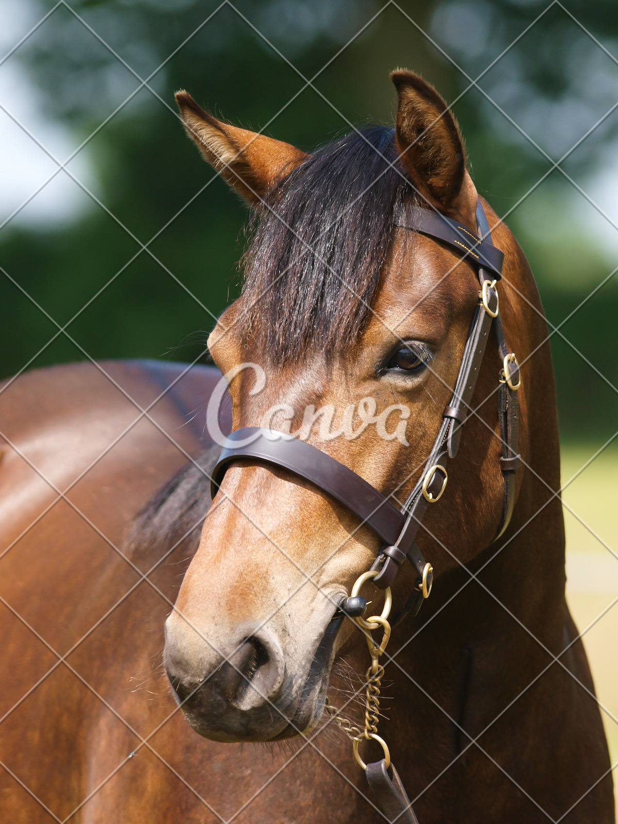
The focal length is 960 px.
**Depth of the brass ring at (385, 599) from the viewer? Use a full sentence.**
In this image, the depth of the brass ring at (385, 599) is roughly 932 millimetres.

